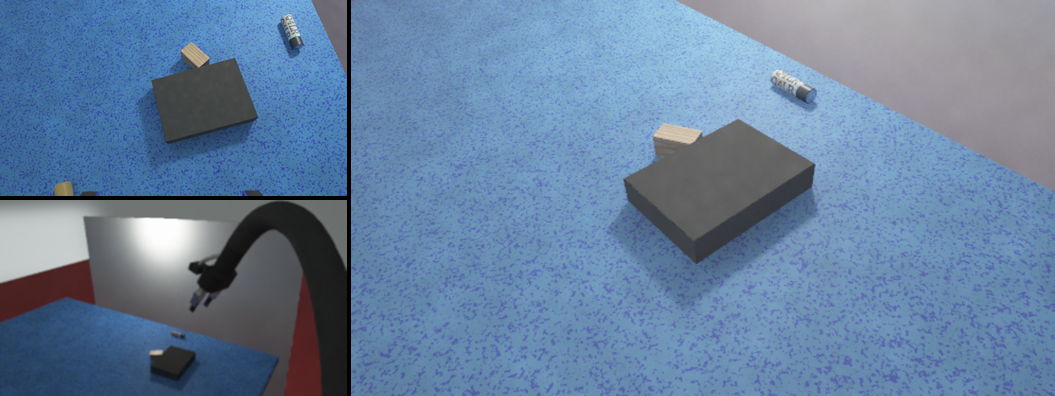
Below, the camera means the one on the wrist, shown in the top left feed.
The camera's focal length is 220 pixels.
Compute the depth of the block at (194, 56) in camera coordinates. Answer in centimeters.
42.1 centimeters
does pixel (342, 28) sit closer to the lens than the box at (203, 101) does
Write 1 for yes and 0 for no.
0
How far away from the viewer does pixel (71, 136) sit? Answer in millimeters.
425 millimeters
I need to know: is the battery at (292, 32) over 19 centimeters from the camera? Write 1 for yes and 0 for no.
1
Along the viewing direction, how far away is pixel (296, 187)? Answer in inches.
14.2 inches
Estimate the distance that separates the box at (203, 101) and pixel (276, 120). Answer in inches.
5.4 inches
